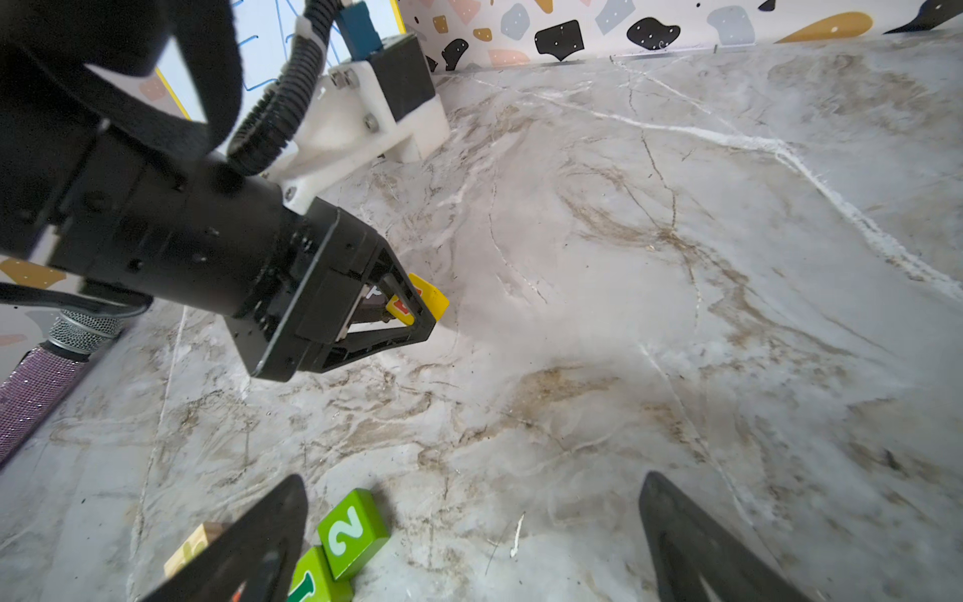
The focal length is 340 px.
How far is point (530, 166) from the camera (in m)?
0.306
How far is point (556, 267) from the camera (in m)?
0.244
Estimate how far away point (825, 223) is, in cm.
19.8
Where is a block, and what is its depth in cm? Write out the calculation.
Position in the image: (352, 530)
Edges: (329, 513), (373, 556)
Size in the image = sqrt((373 - 329)**2 + (556 - 513)**2) = 62 px
Actual size ~ 3.3 cm
Distance from the camera = focal length * actual size / size in the image = 340 * 3.3 / 62 = 18.1 cm
